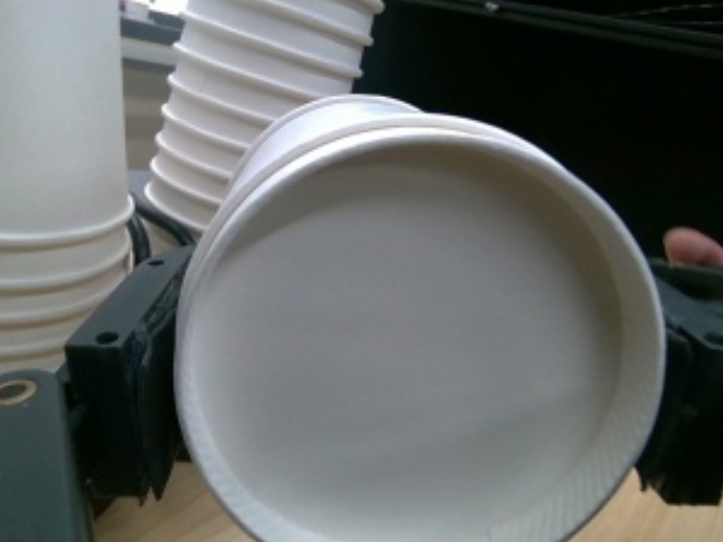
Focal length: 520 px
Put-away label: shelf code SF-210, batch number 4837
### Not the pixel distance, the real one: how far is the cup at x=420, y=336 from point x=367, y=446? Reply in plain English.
The vector from the cup at x=420, y=336 to point x=367, y=446 has a length of 19 millimeters.

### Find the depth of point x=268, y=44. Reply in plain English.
Point x=268, y=44 sits 206 millimeters from the camera.

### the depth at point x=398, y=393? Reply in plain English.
The camera is separated from point x=398, y=393 by 79 millimeters.

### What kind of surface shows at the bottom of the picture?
A light wood-look surface

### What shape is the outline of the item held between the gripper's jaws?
Round, roughly circular

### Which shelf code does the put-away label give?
SF-210

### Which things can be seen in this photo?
White cups, some of them stacked, black gripper jaws, a fingertip, a dark panel and a wooden-looking surface are in view.

